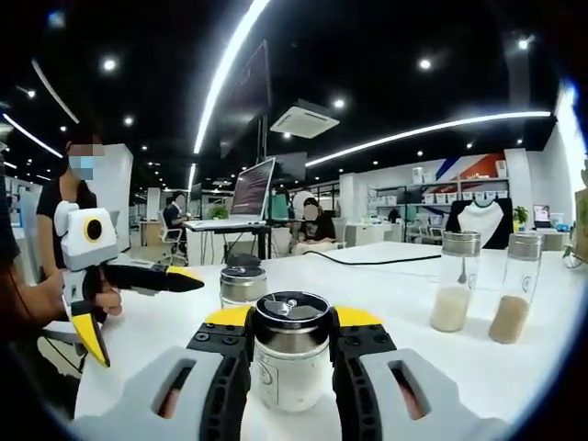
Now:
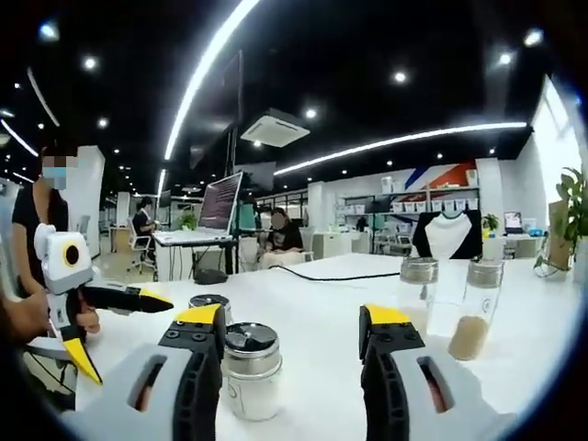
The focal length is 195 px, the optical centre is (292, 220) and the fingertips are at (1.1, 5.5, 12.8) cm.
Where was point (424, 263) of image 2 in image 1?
[467, 234]
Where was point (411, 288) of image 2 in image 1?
[453, 264]
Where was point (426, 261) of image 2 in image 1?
[468, 233]
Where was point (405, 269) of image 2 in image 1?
[447, 240]
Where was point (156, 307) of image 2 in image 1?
[185, 286]
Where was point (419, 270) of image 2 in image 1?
[462, 241]
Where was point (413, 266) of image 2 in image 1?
[456, 237]
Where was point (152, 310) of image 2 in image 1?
[181, 290]
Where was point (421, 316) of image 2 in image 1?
[464, 295]
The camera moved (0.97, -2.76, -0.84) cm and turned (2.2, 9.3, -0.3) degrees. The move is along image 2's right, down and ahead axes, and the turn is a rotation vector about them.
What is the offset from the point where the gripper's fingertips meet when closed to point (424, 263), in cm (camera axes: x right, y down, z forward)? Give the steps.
Match in image 1: (467, 234)
Lens distortion: too large to triangulate
Depth by eye ≈ 18.6 cm
Right of the camera ≈ 15.6 cm
Down from the camera ≈ 5.0 cm
Offset = (right, down, depth) - fingertips = (15.6, 5.0, 18.6) - (1.1, 5.5, 12.8) = (14.5, -0.5, 5.8) cm
Is that point where the fingertips would close? no
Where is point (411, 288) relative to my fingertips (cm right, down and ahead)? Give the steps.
Match in image 1: (453, 264)
Lens distortion: too large to triangulate
Depth by eye ≈ 19.2 cm
Right of the camera ≈ 14.4 cm
Down from the camera ≈ 8.2 cm
Offset = (right, down, depth) - fingertips = (14.4, 8.2, 19.2) - (1.1, 5.5, 12.8) = (13.3, 2.7, 6.4) cm
Is that point where the fingertips would close? no
